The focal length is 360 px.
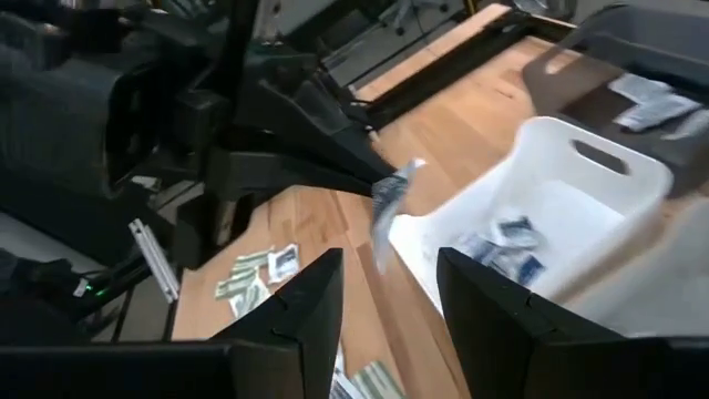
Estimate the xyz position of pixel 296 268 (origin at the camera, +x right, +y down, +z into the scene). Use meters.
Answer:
(-0.089, 0.095, 0.493)

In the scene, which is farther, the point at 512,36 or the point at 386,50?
the point at 386,50

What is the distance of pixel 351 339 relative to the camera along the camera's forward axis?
38.1cm

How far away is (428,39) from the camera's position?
275.2 cm

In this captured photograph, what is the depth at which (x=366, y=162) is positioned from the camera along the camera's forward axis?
163 mm

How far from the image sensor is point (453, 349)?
324 millimetres

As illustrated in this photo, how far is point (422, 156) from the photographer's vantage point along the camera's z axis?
20.68 inches

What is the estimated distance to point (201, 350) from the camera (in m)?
0.03

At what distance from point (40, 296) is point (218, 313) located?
0.41 meters

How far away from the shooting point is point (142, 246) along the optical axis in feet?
1.98

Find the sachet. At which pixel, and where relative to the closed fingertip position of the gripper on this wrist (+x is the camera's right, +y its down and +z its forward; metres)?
[387, 211], offset (0.001, -0.013, 0.052)

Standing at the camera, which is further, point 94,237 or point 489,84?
point 94,237

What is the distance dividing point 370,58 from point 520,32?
2.68 m

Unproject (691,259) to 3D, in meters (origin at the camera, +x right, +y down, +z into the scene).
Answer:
(0.228, 0.042, 0.245)

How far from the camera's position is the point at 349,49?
3492 mm

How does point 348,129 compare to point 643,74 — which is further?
point 643,74

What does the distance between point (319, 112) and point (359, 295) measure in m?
0.29

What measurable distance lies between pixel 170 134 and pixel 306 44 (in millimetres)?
785
